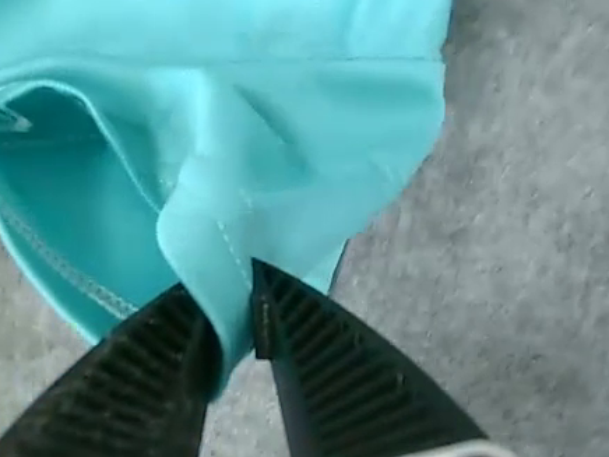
Q: Distance between the point at column 229, row 28 and the point at column 354, row 366 please
Use inches. Just the number.
A: 5.1
Q: How far away from the viewer does the point at column 520, row 419 sit? Use inches. Just the number.
A: 10.7
Q: So how far away from us is the point at column 43, row 51 in this picture? Use inches. Just the number.
A: 7.6
Q: nearer the camera? the point at column 354, row 366 or the point at column 168, row 6
A: point at column 354, row 366
